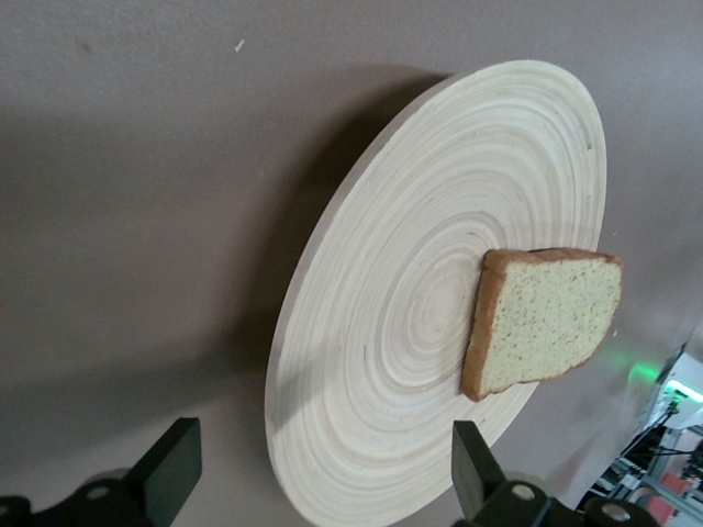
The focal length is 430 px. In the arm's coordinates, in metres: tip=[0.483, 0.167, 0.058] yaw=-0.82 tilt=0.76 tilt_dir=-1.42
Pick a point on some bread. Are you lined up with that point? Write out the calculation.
Bread: at (545, 302)
Going straight down, the gripper lands at: (290, 388)
Offset right in the image ≈ 0.210 m
Offset up in the image ≈ -0.039 m, after correcting for the viewing angle (in raw pixels, the point is above the landing spot)
Image right, in the arm's axes = (cos(yaw), sin(yaw)) = (cos(-0.82), sin(-0.82)) = (0.682, -0.731)
Image up, in the arm's axes = (-sin(yaw), cos(yaw)) = (0.731, 0.682)
Move = offset right × image right + offset up × image up = 0.210 × (0.682, -0.731) + (-0.039) × (0.731, 0.682) = (0.115, -0.180) m
Target = tip + move = (0.483, 0.167) + (0.115, -0.180) = (0.598, -0.013) m
Length of the move = √(0.115² + (-0.180)²) = 0.214 m
Lined up (within 0.02 m)? 0.214 ≥ 0.02, so no
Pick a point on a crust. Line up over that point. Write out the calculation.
Crust: at (497, 260)
Going straight down, the gripper lands at: (290, 388)
Offset right in the image ≈ 0.169 m
Offset up in the image ≈ 0.001 m
Image right, in the arm's axes = (cos(yaw), sin(yaw)) = (cos(-0.82), sin(-0.82)) = (0.682, -0.731)
Image up, in the arm's axes = (-sin(yaw), cos(yaw)) = (0.731, 0.682)
Move = offset right × image right + offset up × image up = 0.169 × (0.682, -0.731) + 0.001 × (0.731, 0.682) = (0.116, -0.123) m
Target = tip + move = (0.483, 0.167) + (0.116, -0.123) = (0.599, 0.044) m
Length of the move = √(0.116² + (-0.123)²) = 0.169 m
Lined up to begin with (within 0.02 m)? 0.169 ≥ 0.02, so no
